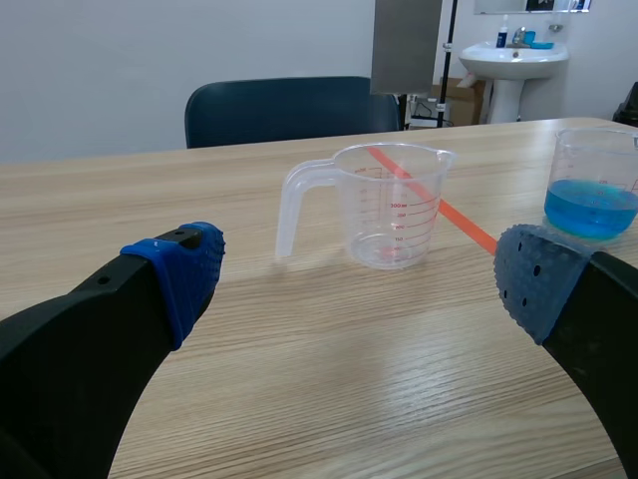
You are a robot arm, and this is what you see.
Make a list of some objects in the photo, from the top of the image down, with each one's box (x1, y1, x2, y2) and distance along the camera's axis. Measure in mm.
- soap bottle: [496, 15, 508, 48]; 2243 mm
- metal faucet: [506, 27, 530, 48]; 2253 mm
- white pedestal sink: [460, 42, 569, 124]; 2110 mm
- dark blue chair: [185, 77, 400, 148]; 780 mm
- cardboard box: [431, 78, 485, 127]; 2398 mm
- beaker with blue liquid: [544, 129, 638, 240]; 366 mm
- clear plastic measuring cup: [276, 143, 456, 269]; 289 mm

